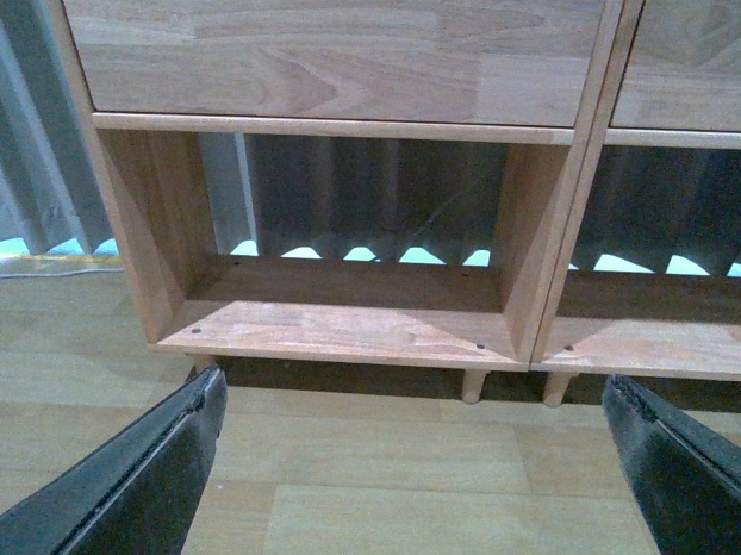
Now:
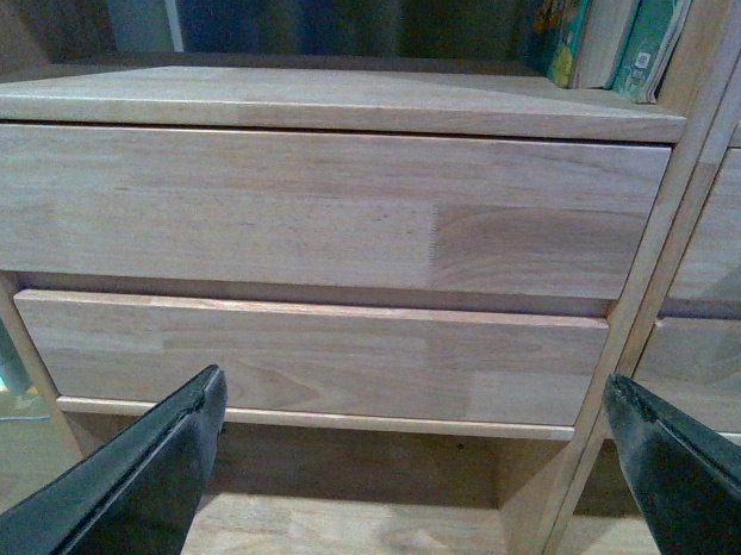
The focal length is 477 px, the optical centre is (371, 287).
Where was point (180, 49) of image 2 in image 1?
hidden
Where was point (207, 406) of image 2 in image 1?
on the gripper
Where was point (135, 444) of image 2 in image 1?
on the gripper
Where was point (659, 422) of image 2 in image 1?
on the gripper
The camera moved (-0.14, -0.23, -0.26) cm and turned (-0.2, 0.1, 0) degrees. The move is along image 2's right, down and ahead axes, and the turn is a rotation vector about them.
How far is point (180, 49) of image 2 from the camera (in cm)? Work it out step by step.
Match in image 1: hidden, so can't triangulate
Estimated depth ≈ 70.6 cm
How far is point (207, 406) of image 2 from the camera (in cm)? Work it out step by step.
Match in image 1: it moves with the camera, so can't triangulate
Estimated depth ≈ 9.0 cm
